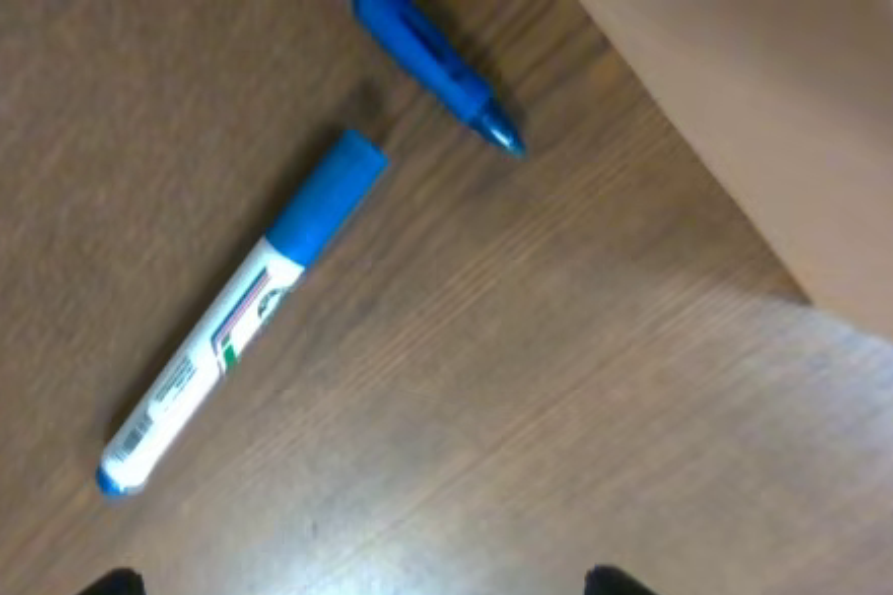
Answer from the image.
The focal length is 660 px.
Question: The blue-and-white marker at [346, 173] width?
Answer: roughly 0.6 in

